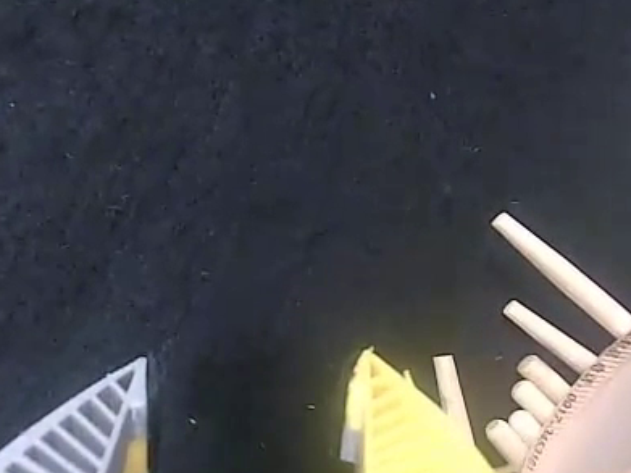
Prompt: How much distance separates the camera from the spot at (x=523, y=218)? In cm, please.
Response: 18.1 centimetres.

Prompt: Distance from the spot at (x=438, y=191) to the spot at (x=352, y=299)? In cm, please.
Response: 3.3 centimetres.

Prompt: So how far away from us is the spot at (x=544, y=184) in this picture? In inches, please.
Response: 7.2 inches.

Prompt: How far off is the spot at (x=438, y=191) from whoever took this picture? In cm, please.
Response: 17.7 centimetres.

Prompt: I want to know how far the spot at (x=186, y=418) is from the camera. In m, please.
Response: 0.154 metres.

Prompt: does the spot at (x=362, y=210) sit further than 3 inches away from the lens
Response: Yes.

